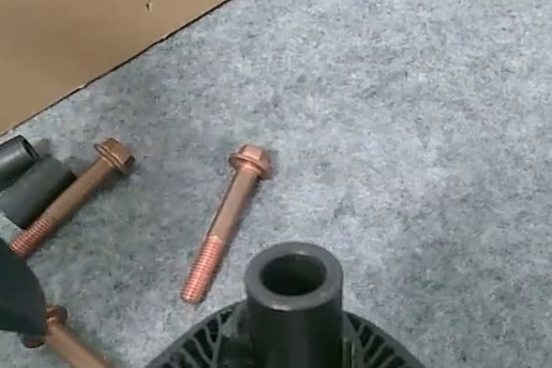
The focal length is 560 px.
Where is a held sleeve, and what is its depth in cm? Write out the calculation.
Pixel: (292, 325)
Opposite edges: (248, 332), (342, 330)
Size in pixels = √((342 − 248)² + (332 − 330)²) = 94 px
Actual size ≈ 1.9 cm
Distance from the camera = focal length × actual size / size in pixels = 560 × 1.9 / 94 = 11.3 cm
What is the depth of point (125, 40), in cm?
29.3
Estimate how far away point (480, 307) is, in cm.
23.2
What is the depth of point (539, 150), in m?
0.26
